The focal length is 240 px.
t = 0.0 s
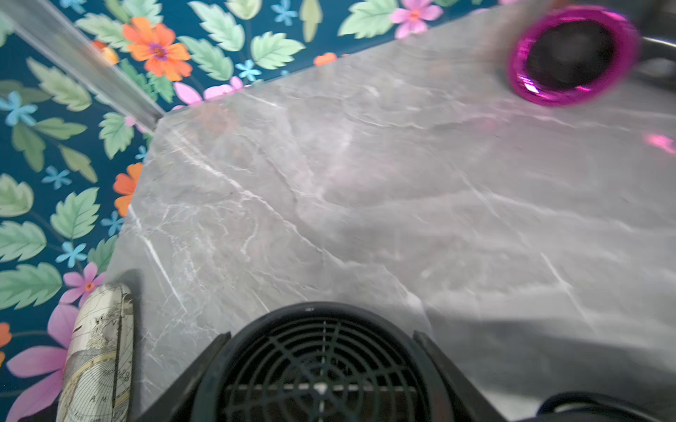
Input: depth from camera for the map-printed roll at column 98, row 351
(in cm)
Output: 21.9 cm.
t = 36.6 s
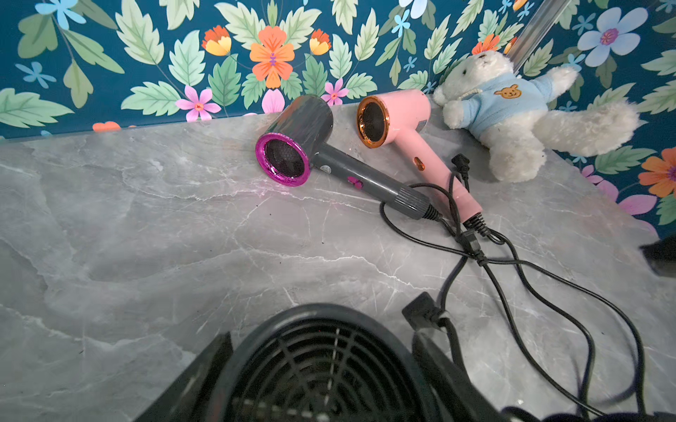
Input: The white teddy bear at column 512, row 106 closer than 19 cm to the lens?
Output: No.
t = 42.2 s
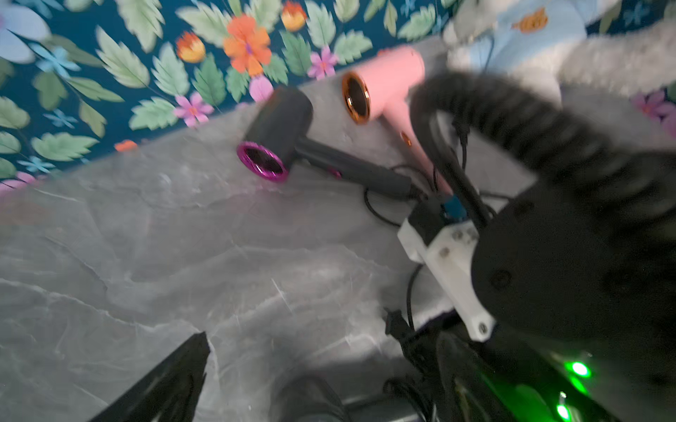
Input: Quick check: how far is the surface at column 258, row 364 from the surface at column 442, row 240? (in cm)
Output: 23.7 cm.
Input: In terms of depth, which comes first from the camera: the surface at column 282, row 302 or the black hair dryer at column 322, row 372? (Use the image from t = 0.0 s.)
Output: The black hair dryer at column 322, row 372.
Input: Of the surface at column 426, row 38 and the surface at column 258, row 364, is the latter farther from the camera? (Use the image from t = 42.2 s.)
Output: No.
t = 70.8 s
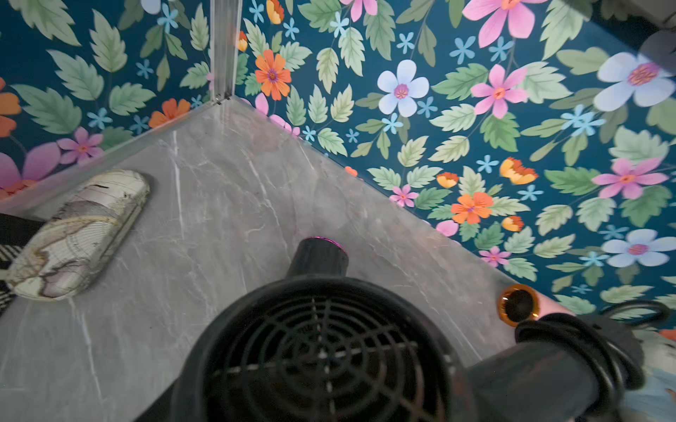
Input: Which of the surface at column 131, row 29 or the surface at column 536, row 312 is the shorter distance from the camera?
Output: The surface at column 131, row 29.
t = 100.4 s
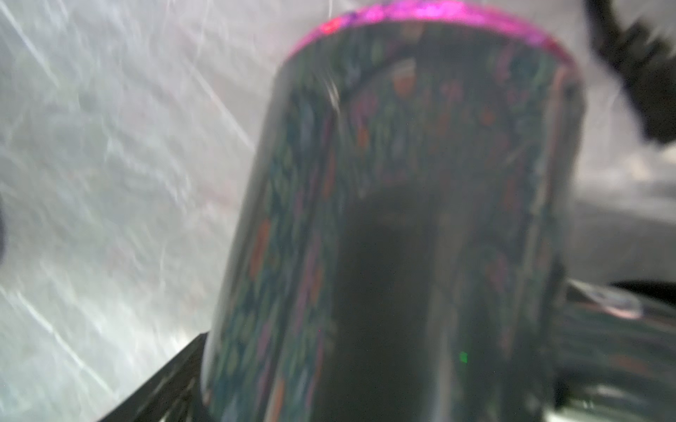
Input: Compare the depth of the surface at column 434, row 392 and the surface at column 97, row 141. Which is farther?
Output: The surface at column 97, row 141.
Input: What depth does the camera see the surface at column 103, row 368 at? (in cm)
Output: 12.9 cm.
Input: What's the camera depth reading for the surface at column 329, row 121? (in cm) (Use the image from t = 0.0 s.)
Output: 29.8 cm.
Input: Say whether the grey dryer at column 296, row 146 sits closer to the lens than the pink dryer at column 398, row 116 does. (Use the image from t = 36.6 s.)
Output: Yes.
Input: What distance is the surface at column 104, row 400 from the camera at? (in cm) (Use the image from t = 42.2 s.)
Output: 25.9 cm.
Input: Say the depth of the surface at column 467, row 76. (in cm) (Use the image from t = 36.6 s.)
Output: 46.6 cm.
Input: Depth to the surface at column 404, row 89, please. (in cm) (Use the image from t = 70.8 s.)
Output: 41.5 cm.
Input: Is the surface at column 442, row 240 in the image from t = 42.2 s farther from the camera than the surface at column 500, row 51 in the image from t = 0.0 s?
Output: No.
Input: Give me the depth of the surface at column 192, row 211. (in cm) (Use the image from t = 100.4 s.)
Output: 12.3 cm.
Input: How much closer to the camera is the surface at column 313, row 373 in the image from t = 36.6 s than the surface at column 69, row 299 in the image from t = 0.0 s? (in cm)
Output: 25.2 cm.
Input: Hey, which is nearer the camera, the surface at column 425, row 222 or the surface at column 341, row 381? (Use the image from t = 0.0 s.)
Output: The surface at column 341, row 381.
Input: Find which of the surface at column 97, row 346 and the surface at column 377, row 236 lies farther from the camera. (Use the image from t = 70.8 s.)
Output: The surface at column 377, row 236.
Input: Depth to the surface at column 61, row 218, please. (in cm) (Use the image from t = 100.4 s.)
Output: 13.5 cm.
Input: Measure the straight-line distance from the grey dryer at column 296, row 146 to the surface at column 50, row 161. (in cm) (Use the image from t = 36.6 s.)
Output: 29.7 cm.
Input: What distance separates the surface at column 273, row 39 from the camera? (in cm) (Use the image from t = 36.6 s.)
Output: 34.6 cm.
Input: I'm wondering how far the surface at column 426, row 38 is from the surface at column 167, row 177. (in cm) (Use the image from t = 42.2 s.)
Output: 53.9 cm.
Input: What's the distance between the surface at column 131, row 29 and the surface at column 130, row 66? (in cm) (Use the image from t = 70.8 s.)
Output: 4.9 cm.
